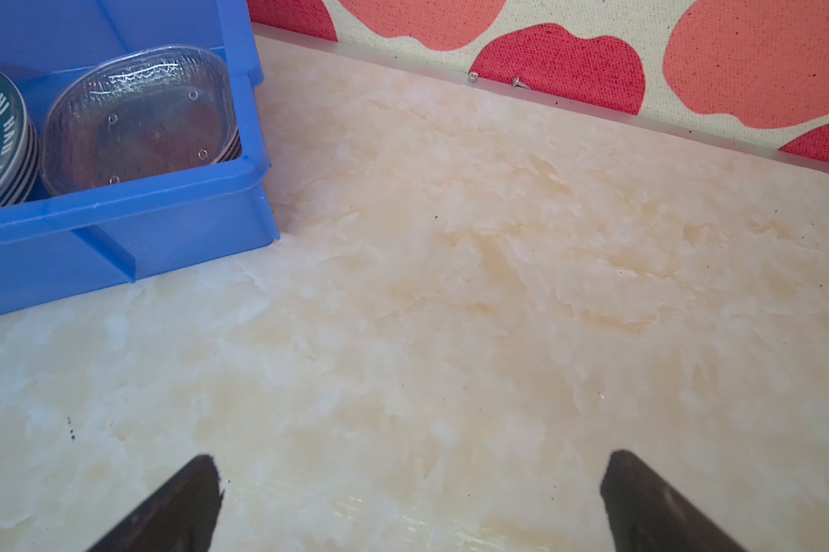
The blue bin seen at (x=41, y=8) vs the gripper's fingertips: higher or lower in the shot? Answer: Higher.
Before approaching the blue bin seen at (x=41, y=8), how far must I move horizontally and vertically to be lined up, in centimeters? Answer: Left 29.3 centimetres, up 10.3 centimetres.
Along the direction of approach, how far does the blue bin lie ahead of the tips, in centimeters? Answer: 30.9 centimetres.
